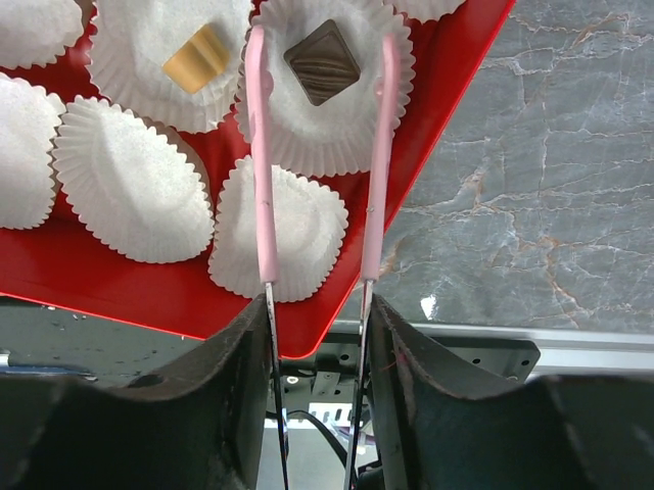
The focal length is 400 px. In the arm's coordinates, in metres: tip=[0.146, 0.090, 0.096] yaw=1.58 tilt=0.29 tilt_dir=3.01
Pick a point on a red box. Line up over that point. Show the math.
Red box: at (53, 264)
Spot straight below the gripper: (313, 203)
Error right in the image ≈ -0.126 m
Error up in the image ≈ -0.012 m
Image right, in the arm's axes = (cos(yaw), sin(yaw)) = (cos(1.58), sin(1.58)) = (-0.009, 1.000)
Image up, in the arm's axes = (-sin(yaw), cos(yaw)) = (-1.000, -0.009)
Move = error right × image right + error up × image up = -0.126 × (-0.009, 1.000) + (-0.012) × (-1.000, -0.009) = (0.013, -0.126) m
Target = tip + move = (0.146, 0.090) + (0.013, -0.126) = (0.159, -0.036) m
Length of the move = √(0.013² + (-0.126)²) = 0.127 m
Lined up before the move (within 0.02 m)? 0.127 ≥ 0.02, so no
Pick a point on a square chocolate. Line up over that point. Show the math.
Square chocolate: at (323, 65)
Spot straight below the gripper: (313, 203)
Error right in the image ≈ 0.005 m
Error up in the image ≈ 0.070 m
Image right, in the arm's axes = (cos(yaw), sin(yaw)) = (cos(1.58), sin(1.58)) = (-0.009, 1.000)
Image up, in the arm's axes = (-sin(yaw), cos(yaw)) = (-1.000, -0.009)
Move = error right × image right + error up × image up = 0.005 × (-0.009, 1.000) + 0.070 × (-1.000, -0.009) = (-0.070, 0.004) m
Target = tip + move = (0.146, 0.090) + (-0.070, 0.004) = (0.076, 0.094) m
Length of the move = √((-0.070)² + 0.004²) = 0.070 m
Lined up before the move (within 0.02 m)? 0.070 ≥ 0.02, so no
